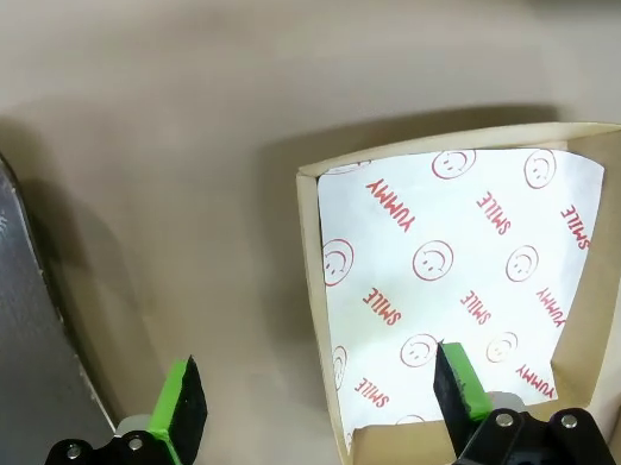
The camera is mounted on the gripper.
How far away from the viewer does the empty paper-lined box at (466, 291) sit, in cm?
17.8 cm

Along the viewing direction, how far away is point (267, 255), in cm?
16.4 cm

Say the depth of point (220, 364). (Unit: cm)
17.7 cm

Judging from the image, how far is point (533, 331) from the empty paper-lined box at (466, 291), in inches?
2.0 in

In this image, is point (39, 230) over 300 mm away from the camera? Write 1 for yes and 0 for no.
0

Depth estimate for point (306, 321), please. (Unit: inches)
6.9 in

